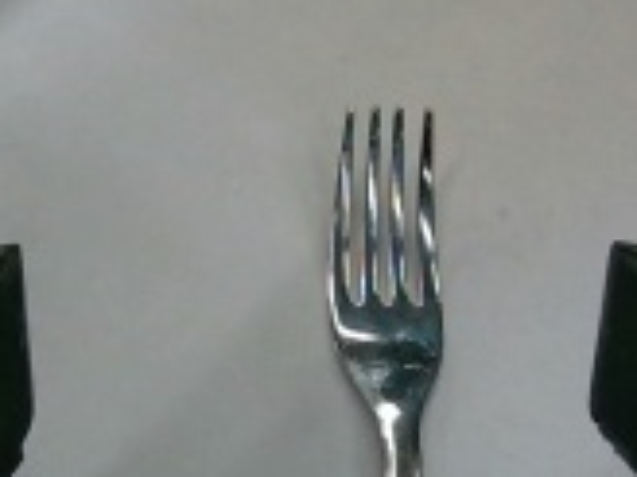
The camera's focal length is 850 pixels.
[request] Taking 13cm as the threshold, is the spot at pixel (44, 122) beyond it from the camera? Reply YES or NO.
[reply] YES
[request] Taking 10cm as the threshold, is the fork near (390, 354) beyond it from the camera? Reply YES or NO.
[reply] YES
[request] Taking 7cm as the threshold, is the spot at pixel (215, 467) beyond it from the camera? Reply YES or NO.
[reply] YES
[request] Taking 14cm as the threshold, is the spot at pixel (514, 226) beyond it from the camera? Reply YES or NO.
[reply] YES
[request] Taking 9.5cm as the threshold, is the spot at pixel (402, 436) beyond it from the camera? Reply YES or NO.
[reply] YES
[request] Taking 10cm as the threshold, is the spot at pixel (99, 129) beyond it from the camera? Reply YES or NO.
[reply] YES
